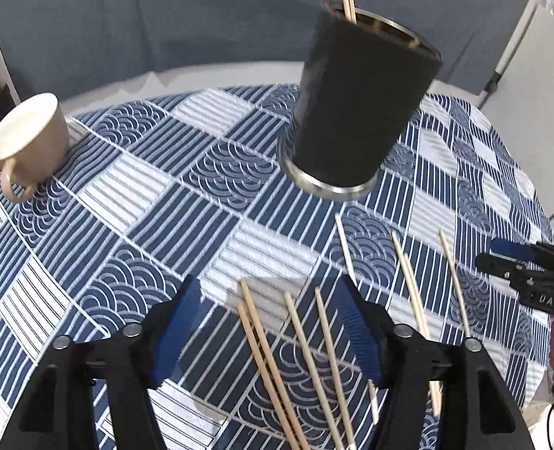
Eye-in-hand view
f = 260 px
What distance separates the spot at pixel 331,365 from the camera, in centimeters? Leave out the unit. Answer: 17.5
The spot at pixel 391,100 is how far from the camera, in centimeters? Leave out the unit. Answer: 15.9
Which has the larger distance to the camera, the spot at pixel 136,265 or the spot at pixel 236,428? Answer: spot at pixel 136,265
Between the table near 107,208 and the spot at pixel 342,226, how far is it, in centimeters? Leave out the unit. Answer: 21.9
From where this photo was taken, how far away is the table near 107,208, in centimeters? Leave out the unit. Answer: 20.3
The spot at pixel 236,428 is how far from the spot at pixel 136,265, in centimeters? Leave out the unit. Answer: 14.8
